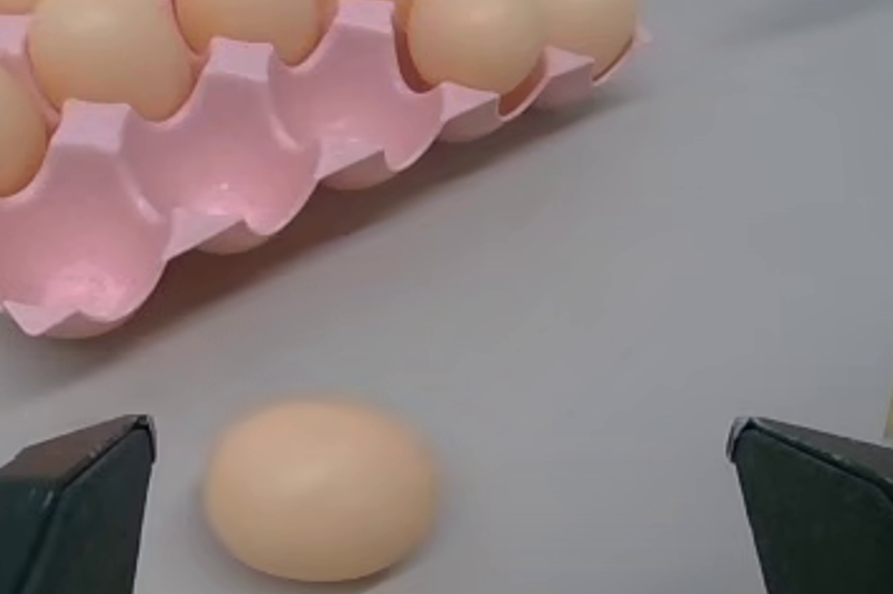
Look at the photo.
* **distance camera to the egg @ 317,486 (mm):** 193
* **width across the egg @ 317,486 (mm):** 48
